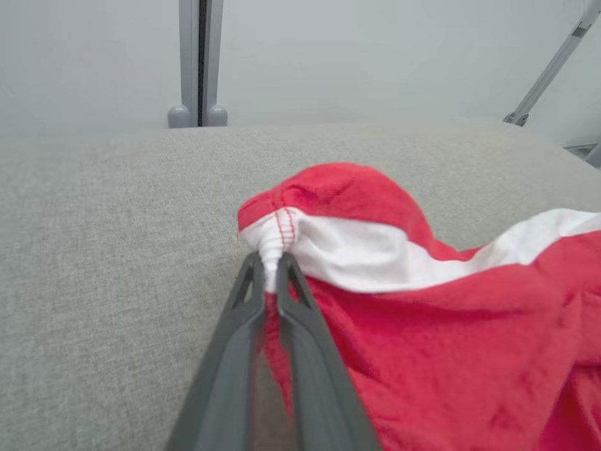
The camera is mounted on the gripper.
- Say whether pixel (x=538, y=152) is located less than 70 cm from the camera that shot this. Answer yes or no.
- Yes.
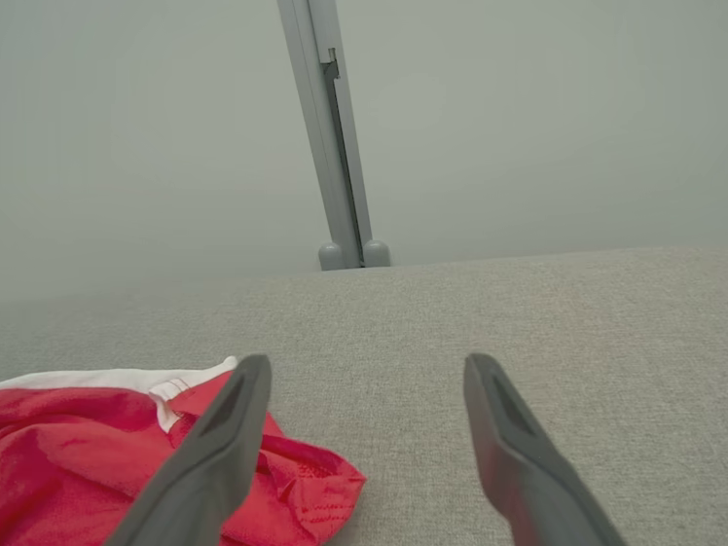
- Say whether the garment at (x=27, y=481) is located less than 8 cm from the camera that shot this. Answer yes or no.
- No.
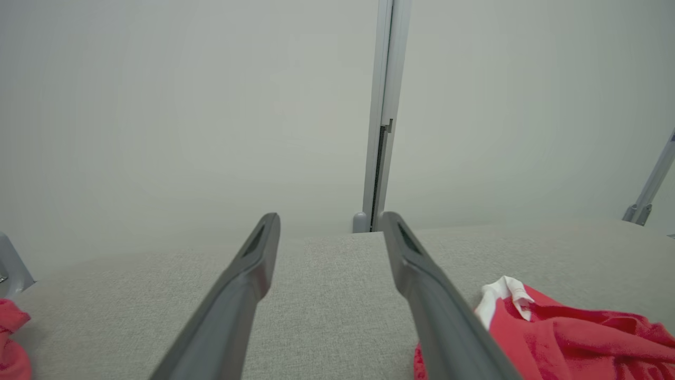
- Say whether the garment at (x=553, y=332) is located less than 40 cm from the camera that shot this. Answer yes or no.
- Yes.
